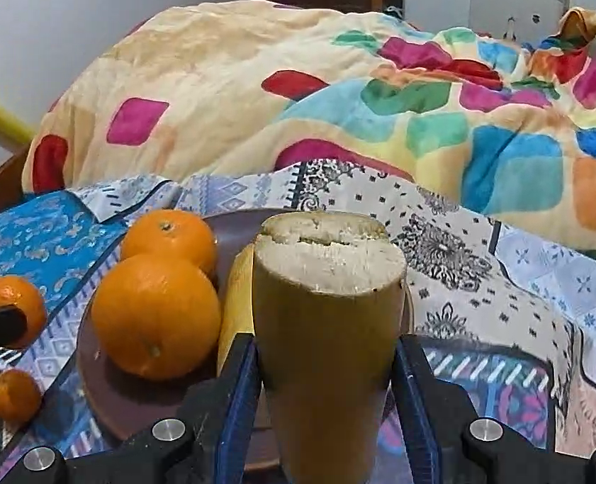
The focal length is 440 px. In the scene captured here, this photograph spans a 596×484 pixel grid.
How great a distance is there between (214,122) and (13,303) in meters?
0.41

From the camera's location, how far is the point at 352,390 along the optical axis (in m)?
0.10

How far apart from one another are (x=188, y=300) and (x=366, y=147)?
0.31 metres

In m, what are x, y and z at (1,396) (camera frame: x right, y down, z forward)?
(-0.169, 0.087, 0.196)

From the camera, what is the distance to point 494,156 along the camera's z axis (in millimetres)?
456

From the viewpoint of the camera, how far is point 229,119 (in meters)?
0.54

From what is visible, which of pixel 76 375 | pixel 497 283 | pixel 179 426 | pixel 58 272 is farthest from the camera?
pixel 58 272

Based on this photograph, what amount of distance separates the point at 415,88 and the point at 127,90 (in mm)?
445

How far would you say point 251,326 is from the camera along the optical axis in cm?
20.7

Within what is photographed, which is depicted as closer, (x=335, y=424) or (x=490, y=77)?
(x=335, y=424)

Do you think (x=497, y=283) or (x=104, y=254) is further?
(x=104, y=254)

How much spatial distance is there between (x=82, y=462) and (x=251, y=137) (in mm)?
444

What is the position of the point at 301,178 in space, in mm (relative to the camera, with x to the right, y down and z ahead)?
(3, -60, 411)

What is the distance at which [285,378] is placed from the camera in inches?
4.22

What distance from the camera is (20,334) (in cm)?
16.8

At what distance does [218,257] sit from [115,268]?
0.10 meters

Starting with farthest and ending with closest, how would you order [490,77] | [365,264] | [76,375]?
[490,77] → [76,375] → [365,264]

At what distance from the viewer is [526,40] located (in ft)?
4.21

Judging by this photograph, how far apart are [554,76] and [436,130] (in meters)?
0.50

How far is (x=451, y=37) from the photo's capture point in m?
0.87

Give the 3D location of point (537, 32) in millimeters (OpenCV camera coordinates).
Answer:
(834, -742, 1251)

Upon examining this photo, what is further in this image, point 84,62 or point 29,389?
point 84,62

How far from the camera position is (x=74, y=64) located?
1.44 meters
